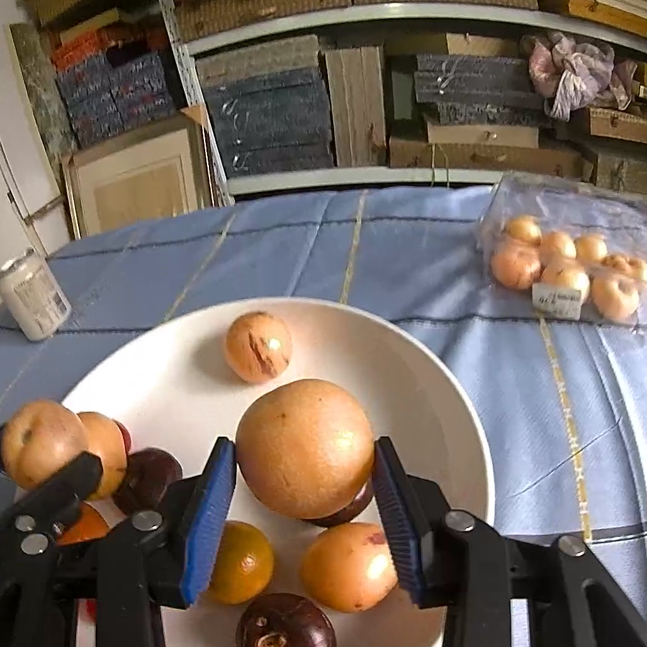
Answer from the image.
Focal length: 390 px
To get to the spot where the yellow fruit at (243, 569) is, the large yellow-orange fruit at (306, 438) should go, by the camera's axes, 2.4 cm to the left, 6.0 cm down and 2.6 cm forward.
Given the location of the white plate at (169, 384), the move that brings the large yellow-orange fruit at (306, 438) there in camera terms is 9.1 cm to the left, 0.2 cm up and 14.8 cm forward.
